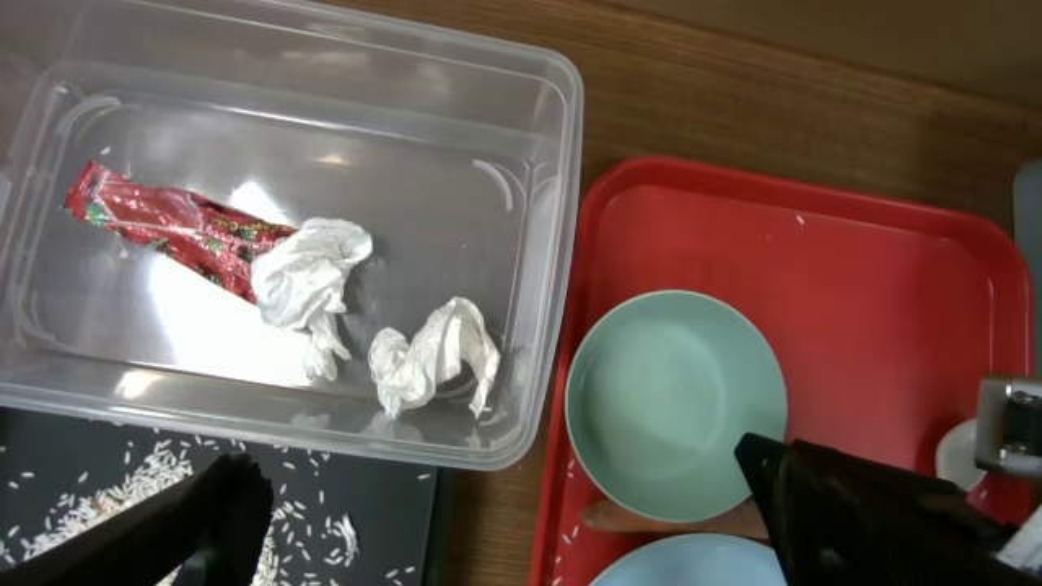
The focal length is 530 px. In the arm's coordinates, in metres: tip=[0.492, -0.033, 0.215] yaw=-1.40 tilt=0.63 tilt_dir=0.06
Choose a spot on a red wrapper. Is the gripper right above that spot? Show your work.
Red wrapper: pixel (212, 236)
Where the gripper would land: (489, 415)
Gap right in the picture ≈ -0.158 m
Gap up in the picture ≈ 0.096 m
Picture right, in the arm's axes = (cos(yaw), sin(yaw)) = (cos(-1.40), sin(-1.40)) = (0.170, -0.985)
Picture up, in the arm's axes = (-sin(yaw), cos(yaw)) = (0.985, 0.170)
Move = gap right × picture right + gap up × picture up = -0.158 × (0.170, -0.985) + 0.096 × (0.985, 0.170) = (0.068, 0.172) m
Goal = tip + move = (0.492, -0.033) + (0.068, 0.172) = (0.560, 0.139) m
Distance to move = √(0.068² + 0.172²) = 0.185 m
Lined up (within 0.02 m)? 0.185 ≥ 0.02, so no
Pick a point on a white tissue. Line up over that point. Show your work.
White tissue: pixel (298, 277)
Where the gripper would land: (489, 415)
Gap right in the picture ≈ -0.105 m
Gap up in the picture ≈ 0.072 m
Picture right, in the arm's axes = (cos(yaw), sin(yaw)) = (cos(-1.40), sin(-1.40)) = (0.170, -0.985)
Picture up, in the arm's axes = (-sin(yaw), cos(yaw)) = (0.985, 0.170)
Move = gap right × picture right + gap up × picture up = -0.105 × (0.170, -0.985) + 0.072 × (0.985, 0.170) = (0.053, 0.116) m
Goal = tip + move = (0.492, -0.033) + (0.053, 0.116) = (0.545, 0.083) m
Distance to move = √(0.053² + 0.116²) = 0.128 m
Already lined up (within 0.02 m)? 0.128 ≥ 0.02, so no
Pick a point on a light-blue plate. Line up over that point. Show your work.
Light-blue plate: pixel (689, 560)
Where the gripper would land: (489, 415)
Gap right in the picture ≈ 0.118 m
Gap up in the picture ≈ -0.082 m
Picture right, in the arm's axes = (cos(yaw), sin(yaw)) = (cos(-1.40), sin(-1.40)) = (0.170, -0.985)
Picture up, in the arm's axes = (-sin(yaw), cos(yaw)) = (0.985, 0.170)
Move = gap right × picture right + gap up × picture up = 0.118 × (0.170, -0.985) + (-0.082) × (0.985, 0.170) = (-0.061, -0.130) m
Goal = tip + move = (0.492, -0.033) + (-0.061, -0.130) = (0.431, -0.163) m
Distance to move = √((-0.061)² + (-0.130)²) = 0.144 m
Already lined up (within 0.02 m)? 0.144 ≥ 0.02, so no
